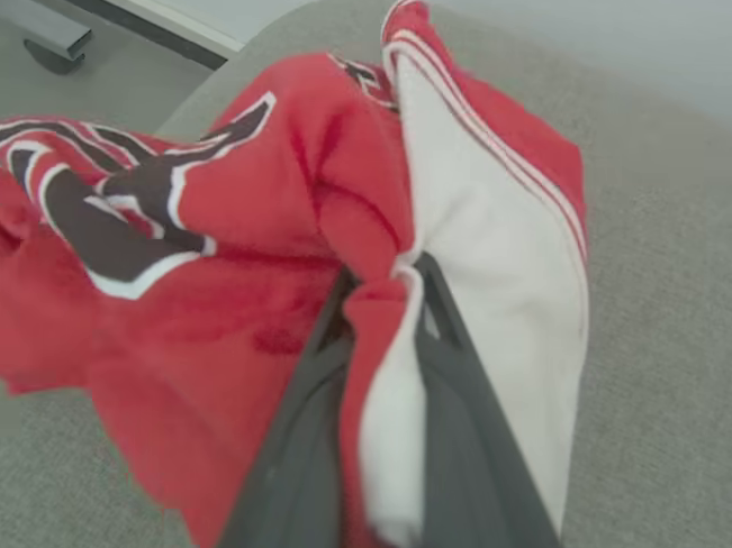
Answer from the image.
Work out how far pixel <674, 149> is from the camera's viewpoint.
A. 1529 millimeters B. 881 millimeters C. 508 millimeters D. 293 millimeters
D

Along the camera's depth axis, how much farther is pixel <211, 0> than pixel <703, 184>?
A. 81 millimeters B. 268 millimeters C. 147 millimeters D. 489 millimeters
B

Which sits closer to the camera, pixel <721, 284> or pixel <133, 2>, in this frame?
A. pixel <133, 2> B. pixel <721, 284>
B

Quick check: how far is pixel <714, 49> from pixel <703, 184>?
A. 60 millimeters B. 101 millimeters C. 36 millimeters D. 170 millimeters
D

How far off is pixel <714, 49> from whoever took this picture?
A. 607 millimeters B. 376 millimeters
B

